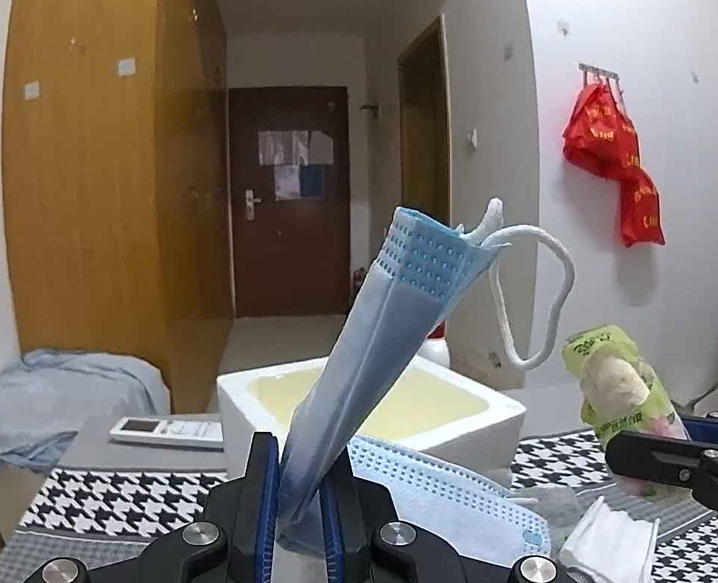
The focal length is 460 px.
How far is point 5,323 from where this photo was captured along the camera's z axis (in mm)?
1224

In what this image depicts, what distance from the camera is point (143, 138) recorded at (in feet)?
4.227

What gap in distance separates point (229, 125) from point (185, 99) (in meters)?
2.006

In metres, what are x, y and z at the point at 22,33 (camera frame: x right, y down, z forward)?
(-1.129, -0.956, 1.102)

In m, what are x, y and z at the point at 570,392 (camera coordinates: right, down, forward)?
(0.365, 0.162, 0.710)

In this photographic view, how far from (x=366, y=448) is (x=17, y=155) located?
164.7 centimetres

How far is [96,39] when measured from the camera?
118.0 centimetres

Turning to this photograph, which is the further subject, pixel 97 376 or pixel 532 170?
pixel 532 170

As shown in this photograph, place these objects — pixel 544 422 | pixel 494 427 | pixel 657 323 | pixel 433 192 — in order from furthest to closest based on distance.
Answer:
1. pixel 433 192
2. pixel 657 323
3. pixel 544 422
4. pixel 494 427

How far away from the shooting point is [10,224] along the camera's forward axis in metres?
1.236

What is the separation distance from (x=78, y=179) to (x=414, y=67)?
214.8 centimetres

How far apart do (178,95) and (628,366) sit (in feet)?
6.167

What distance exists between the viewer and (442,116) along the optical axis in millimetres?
2276

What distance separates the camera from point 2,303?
121.6 cm

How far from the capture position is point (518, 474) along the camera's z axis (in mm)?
484

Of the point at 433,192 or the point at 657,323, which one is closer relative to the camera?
the point at 657,323

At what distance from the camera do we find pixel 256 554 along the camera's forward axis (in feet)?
0.237

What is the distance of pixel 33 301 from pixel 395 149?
2.475m

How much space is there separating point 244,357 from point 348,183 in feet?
5.939

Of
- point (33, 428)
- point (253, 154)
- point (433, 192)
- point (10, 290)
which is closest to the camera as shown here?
point (33, 428)

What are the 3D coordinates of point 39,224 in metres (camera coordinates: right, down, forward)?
(-1.060, -0.250, 1.263)

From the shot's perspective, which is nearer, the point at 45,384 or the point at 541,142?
the point at 45,384

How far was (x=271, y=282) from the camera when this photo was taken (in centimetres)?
398.0
